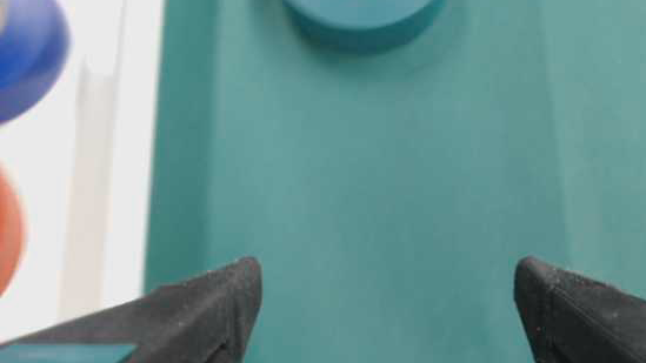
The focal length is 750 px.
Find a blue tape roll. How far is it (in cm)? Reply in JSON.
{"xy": [354, 15], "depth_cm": 28.0}
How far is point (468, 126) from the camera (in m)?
0.285
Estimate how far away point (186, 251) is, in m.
0.269
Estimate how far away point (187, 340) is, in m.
0.119
